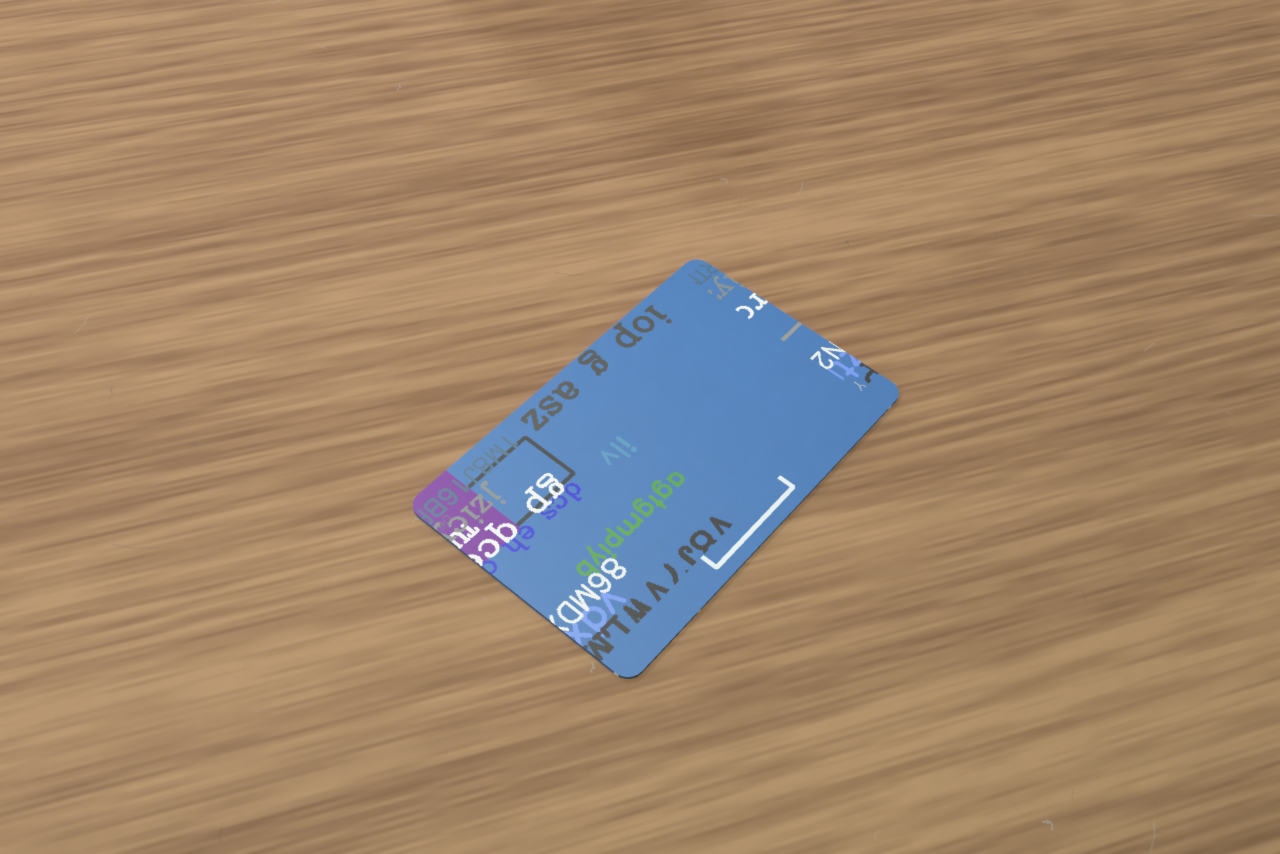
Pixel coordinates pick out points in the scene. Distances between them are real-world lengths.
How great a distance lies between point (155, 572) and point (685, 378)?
10.6 cm

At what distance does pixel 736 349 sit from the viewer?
281 millimetres

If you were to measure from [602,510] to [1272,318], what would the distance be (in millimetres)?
153

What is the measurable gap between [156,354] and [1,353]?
30mm

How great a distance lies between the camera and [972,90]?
33.6 cm

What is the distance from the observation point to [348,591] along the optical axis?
0.244m

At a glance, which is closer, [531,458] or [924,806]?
[924,806]

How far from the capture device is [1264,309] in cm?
29.9

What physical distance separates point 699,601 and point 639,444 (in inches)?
1.40

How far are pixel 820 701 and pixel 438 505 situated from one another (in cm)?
7.7

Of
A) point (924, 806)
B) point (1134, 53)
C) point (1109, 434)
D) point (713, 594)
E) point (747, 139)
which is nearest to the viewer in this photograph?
point (924, 806)

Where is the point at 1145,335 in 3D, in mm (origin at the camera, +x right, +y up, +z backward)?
(107, 19, -292)

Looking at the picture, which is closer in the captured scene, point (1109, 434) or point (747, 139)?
point (1109, 434)

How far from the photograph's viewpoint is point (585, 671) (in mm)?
238

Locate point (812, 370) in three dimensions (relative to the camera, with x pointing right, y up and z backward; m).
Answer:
(0.035, 0.011, -0.279)

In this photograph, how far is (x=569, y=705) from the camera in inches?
9.21

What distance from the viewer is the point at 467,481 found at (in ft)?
0.847

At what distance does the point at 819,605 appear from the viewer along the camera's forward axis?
0.815 feet

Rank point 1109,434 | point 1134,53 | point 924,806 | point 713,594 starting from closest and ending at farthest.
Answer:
point 924,806, point 713,594, point 1109,434, point 1134,53

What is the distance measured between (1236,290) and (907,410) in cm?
8.5

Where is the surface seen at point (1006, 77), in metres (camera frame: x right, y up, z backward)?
(0.090, 0.086, -0.339)

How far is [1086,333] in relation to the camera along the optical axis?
0.291 meters
